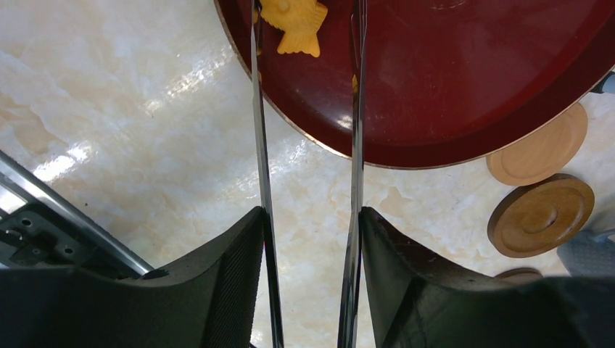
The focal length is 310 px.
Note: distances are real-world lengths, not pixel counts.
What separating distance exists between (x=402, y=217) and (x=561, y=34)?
198 millimetres

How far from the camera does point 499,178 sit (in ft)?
0.99

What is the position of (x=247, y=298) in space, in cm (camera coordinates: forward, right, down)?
(10.3, -2.1, 4.1)

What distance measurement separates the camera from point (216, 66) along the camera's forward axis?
0.727 feet

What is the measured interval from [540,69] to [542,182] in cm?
12.0

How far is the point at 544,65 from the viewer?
0.25m

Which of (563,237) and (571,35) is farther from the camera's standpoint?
(563,237)

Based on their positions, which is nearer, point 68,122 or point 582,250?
point 68,122

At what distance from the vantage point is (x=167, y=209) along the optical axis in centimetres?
28.0

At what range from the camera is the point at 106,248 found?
0.953ft

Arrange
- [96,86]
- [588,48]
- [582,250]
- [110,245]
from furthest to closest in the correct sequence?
[582,250] → [110,245] → [588,48] → [96,86]

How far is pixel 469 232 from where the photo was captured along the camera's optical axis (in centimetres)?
34.4

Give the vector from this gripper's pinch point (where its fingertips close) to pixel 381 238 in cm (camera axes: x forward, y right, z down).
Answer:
(-4.5, 2.3, 0.2)

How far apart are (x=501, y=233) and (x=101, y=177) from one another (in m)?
0.39

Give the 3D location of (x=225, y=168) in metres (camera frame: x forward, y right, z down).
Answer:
(0.265, -0.074, -0.005)

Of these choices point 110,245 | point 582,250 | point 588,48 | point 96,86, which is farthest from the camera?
point 582,250

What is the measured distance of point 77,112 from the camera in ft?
0.74

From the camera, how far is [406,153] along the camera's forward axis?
0.859 feet

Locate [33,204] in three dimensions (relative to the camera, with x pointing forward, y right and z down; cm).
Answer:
(25.9, -23.3, 2.6)

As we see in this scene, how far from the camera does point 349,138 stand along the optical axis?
0.25 metres

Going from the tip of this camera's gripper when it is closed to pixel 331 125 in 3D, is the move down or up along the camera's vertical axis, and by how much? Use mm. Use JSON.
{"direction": "up", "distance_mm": 57}

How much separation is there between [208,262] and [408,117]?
0.22 m

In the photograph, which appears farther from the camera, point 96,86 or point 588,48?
point 588,48

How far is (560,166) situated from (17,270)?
15.02 inches

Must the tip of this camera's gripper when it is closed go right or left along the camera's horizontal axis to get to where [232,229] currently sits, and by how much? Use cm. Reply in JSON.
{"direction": "left", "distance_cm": 2.9}

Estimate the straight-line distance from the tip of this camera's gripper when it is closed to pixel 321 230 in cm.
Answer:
17.0

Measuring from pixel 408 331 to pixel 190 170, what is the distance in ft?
0.75
